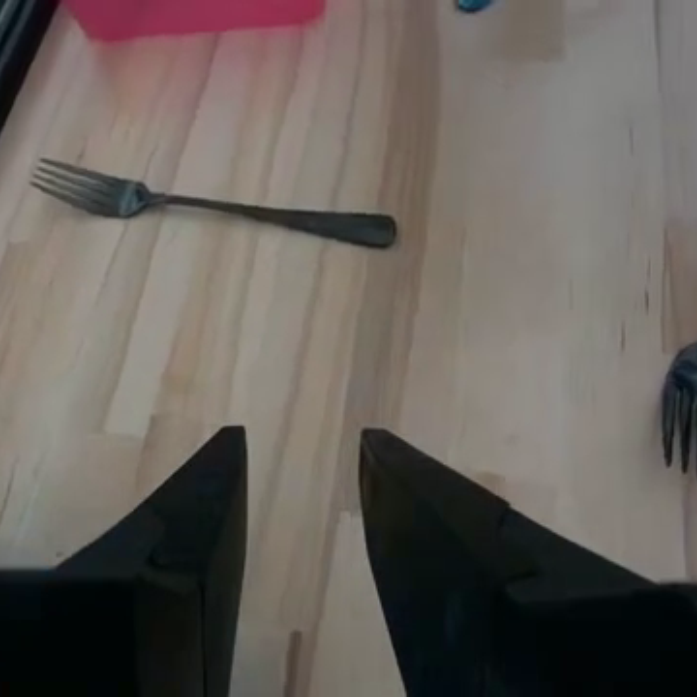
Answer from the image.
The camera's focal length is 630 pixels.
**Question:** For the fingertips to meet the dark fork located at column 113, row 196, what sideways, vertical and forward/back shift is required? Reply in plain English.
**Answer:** 97 mm to the left, 18 mm up and 275 mm forward in the hand's frame.

